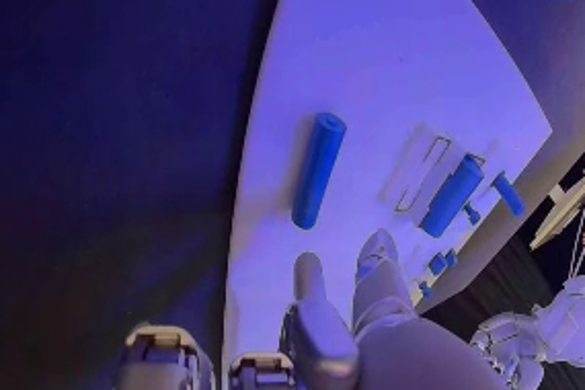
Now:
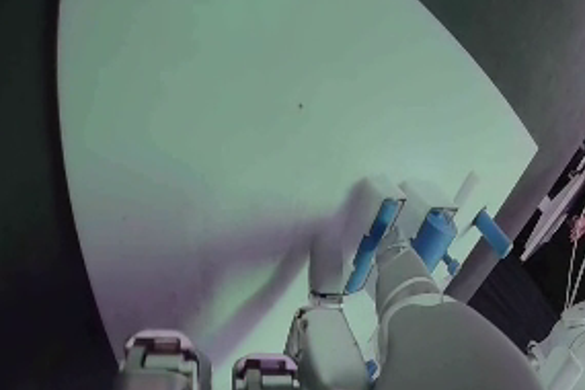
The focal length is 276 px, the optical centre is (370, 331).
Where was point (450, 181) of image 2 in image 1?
[473, 143]
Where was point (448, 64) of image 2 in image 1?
[489, 51]
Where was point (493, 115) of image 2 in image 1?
[516, 94]
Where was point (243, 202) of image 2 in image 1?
[354, 112]
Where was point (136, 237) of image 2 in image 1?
[288, 111]
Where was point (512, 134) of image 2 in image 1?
[530, 115]
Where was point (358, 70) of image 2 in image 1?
[435, 46]
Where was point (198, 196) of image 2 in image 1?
[332, 98]
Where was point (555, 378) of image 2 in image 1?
[552, 331]
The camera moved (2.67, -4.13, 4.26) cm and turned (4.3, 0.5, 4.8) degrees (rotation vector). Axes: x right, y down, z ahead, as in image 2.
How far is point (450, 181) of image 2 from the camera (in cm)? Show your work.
Same point in image 1: (473, 143)
Lens distortion: too large to triangulate
Depth: about 17.2 cm
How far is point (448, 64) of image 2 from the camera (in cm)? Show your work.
Same point in image 1: (489, 51)
Lens distortion: too large to triangulate
Depth: about 9.9 cm
